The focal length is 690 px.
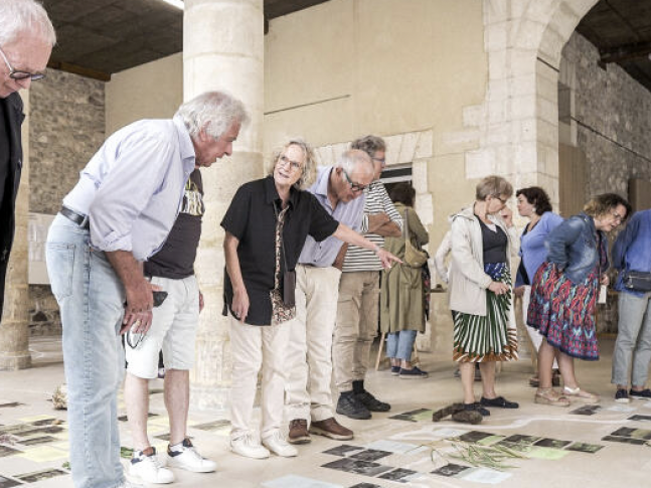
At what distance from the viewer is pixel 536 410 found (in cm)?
421

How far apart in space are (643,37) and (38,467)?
10.0 metres

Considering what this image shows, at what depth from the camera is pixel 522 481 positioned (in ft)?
8.86

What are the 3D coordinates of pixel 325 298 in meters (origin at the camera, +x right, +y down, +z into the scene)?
(0.00, 0.27, 3.48)

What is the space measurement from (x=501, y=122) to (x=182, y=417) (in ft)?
16.5

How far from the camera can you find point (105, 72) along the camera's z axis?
1168 centimetres

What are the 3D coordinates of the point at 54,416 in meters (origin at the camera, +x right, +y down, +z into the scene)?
(-1.59, 1.01, 4.05)

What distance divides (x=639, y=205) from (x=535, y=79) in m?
6.08

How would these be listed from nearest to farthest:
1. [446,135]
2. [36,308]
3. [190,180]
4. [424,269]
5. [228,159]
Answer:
[190,180], [228,159], [424,269], [446,135], [36,308]

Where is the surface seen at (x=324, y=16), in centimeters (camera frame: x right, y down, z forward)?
(-1, -284, 863)

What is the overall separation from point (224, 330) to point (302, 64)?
540 cm

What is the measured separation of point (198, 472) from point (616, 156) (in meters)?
10.2

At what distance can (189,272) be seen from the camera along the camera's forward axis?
2.89 m

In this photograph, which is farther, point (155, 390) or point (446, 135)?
point (446, 135)

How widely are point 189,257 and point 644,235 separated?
10.5 ft

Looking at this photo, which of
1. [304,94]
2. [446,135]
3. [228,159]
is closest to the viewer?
[228,159]

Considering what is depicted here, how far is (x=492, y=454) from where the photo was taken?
3102 millimetres

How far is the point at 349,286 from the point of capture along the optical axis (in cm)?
409

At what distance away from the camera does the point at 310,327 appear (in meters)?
3.48

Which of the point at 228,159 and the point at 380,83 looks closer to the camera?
the point at 228,159

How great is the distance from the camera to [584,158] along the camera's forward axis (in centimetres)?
930

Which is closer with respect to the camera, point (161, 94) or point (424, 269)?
point (424, 269)

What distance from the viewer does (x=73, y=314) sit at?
1999 millimetres
